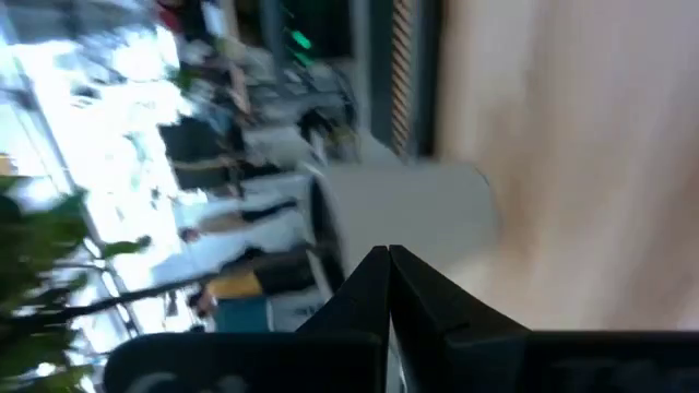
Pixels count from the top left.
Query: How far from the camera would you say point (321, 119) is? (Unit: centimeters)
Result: 299.0
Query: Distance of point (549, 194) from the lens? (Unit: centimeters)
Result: 23.8
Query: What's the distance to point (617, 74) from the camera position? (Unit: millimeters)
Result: 182
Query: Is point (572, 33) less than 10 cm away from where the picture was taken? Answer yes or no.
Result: No
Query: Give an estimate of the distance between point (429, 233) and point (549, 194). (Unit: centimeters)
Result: 8.4
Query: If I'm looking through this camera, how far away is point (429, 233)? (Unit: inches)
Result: 10.2
